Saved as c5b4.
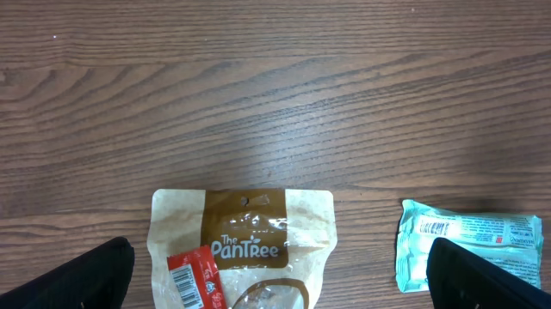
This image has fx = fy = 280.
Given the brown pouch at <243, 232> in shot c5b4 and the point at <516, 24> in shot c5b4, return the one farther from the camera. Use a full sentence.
Ranking the brown pouch at <243, 232> in shot c5b4 and the point at <516, 24> in shot c5b4 by depth, the farther comes out as the point at <516, 24> in shot c5b4.
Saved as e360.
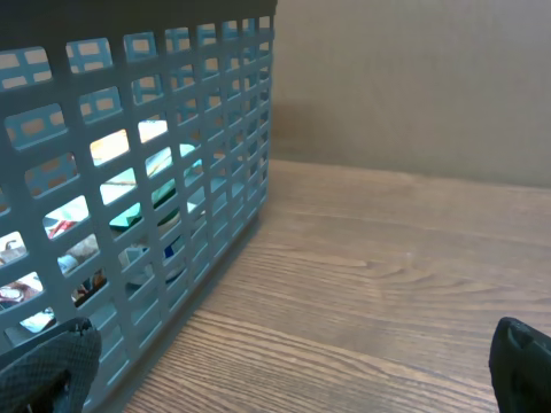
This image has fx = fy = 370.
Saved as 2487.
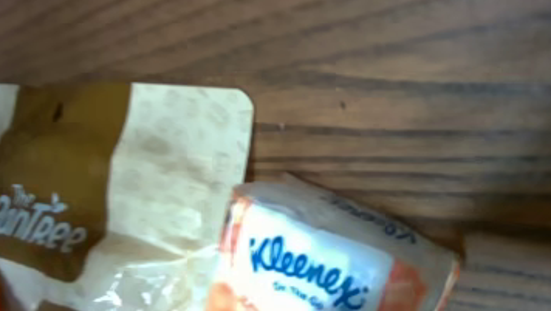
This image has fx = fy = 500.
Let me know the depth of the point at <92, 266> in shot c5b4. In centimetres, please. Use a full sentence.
The depth of the point at <92, 266> in shot c5b4 is 7.4 cm.
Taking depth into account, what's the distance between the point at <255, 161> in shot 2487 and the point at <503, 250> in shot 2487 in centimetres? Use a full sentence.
The point at <503, 250> in shot 2487 lies at a distance from the point at <255, 161> in shot 2487 of about 6.9 cm.
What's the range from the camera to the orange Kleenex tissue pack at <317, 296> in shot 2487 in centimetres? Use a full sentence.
Looking through the camera, the orange Kleenex tissue pack at <317, 296> in shot 2487 is about 10.5 cm away.
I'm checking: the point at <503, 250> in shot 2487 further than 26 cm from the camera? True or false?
false
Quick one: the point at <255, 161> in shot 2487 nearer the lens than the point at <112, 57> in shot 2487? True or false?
true
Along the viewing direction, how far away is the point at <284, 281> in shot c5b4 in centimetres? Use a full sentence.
The distance between the lens and the point at <284, 281> in shot c5b4 is 21.3 cm.
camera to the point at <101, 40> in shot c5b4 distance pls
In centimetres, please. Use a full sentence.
Looking through the camera, the point at <101, 40> in shot c5b4 is about 23.9 cm away.
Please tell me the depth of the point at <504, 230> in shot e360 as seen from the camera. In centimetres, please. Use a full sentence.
The camera's distance to the point at <504, 230> in shot e360 comes out to 43.7 cm.
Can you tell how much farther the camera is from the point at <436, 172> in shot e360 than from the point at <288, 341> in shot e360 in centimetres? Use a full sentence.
The depth gap between the point at <288, 341> in shot e360 and the farther point at <436, 172> in shot e360 is 28.2 cm.
